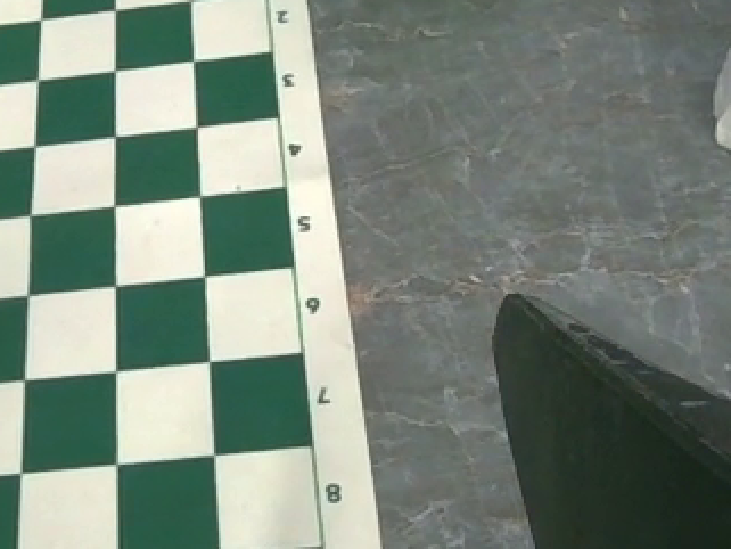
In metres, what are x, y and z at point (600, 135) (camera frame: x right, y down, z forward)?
(0.098, -0.060, 0.435)

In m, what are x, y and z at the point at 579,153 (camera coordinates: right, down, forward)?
(0.088, -0.052, 0.430)

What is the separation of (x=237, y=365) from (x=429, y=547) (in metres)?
0.097

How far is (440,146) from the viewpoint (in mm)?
431

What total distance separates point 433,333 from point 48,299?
0.512 ft

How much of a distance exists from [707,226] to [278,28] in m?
0.204

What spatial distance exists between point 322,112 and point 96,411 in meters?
0.163

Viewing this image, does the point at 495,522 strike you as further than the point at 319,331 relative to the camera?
No

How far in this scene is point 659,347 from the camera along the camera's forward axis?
1.293 ft

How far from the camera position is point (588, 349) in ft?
0.410

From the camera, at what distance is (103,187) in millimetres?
418

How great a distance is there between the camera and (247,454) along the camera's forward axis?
1.217 ft

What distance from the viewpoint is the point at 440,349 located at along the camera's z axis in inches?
15.43

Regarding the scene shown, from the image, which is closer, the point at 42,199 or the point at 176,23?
the point at 42,199

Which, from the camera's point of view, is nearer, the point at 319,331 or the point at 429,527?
the point at 429,527

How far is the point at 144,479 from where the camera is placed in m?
0.366

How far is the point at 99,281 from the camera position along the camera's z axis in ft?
1.309
